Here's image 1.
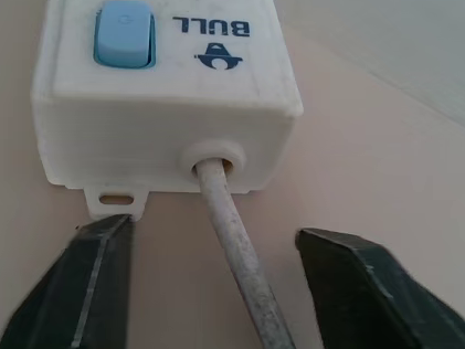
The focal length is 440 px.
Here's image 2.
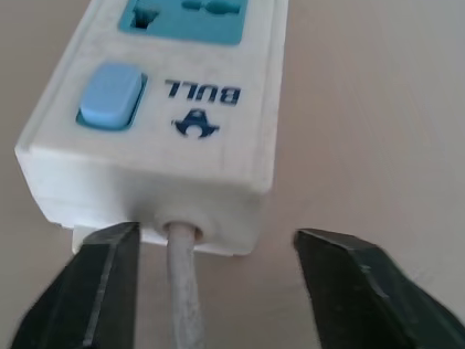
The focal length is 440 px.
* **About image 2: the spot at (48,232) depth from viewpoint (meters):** 0.127
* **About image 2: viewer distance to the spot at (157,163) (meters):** 0.096
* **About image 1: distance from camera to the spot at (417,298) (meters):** 0.070
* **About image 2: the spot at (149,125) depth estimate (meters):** 0.102
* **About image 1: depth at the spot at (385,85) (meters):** 0.176
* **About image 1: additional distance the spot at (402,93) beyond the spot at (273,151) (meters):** 0.067
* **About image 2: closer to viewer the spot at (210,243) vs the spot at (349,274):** spot at (349,274)
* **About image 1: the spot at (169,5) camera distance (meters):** 0.110
